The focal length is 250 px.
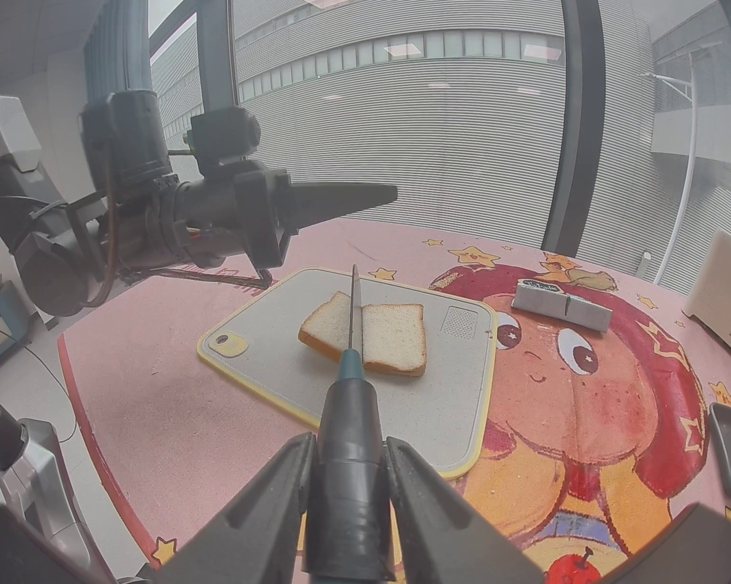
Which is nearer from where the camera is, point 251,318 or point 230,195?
point 230,195

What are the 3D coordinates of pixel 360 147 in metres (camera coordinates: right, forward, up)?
(-0.015, 0.920, 0.569)

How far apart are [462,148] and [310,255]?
0.695 meters

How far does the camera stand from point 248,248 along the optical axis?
12.3cm

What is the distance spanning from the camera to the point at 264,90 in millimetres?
950

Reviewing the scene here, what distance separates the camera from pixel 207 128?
0.120 m

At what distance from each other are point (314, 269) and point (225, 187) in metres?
0.222

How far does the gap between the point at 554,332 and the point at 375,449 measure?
0.822 ft

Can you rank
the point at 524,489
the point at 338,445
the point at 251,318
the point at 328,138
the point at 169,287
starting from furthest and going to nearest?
the point at 328,138 → the point at 169,287 → the point at 251,318 → the point at 524,489 → the point at 338,445

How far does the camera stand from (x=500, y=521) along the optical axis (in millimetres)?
94

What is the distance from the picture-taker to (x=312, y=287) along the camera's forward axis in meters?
0.303

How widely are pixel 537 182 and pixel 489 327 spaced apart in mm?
752

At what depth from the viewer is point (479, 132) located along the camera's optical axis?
0.715 m

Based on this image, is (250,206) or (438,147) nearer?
(250,206)

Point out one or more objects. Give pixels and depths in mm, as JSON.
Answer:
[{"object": "knife", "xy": [351, 394], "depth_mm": 84}, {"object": "bread", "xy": [388, 335], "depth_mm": 208}, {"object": "cutting board", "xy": [274, 369], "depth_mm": 190}]

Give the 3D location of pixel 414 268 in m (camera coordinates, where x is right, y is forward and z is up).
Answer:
(0.068, 0.354, 0.033)

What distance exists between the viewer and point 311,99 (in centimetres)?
89.2

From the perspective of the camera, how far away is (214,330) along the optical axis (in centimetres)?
23.2
